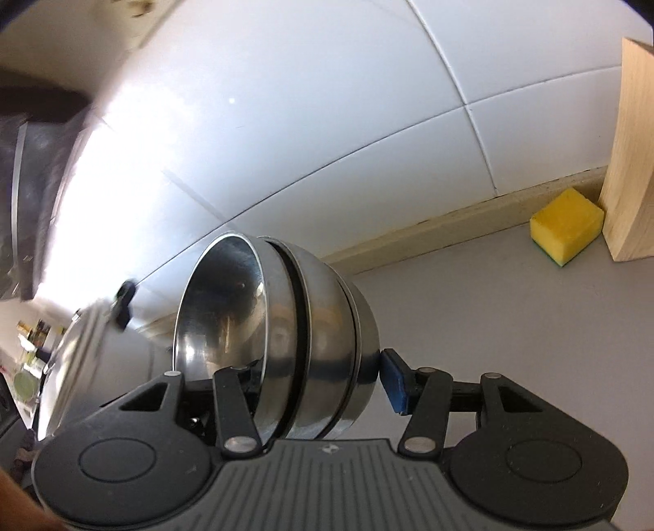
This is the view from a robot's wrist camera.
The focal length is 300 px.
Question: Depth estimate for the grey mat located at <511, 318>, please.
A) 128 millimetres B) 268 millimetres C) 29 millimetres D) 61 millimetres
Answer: B

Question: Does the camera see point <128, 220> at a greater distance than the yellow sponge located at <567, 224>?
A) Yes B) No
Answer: A

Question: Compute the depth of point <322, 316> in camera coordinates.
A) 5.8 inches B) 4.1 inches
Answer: B

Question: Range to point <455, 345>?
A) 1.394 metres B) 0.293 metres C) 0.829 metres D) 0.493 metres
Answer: B

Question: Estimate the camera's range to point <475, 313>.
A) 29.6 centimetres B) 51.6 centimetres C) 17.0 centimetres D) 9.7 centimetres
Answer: A

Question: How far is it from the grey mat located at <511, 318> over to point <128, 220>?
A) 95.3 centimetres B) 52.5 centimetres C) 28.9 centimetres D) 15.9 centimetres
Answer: B

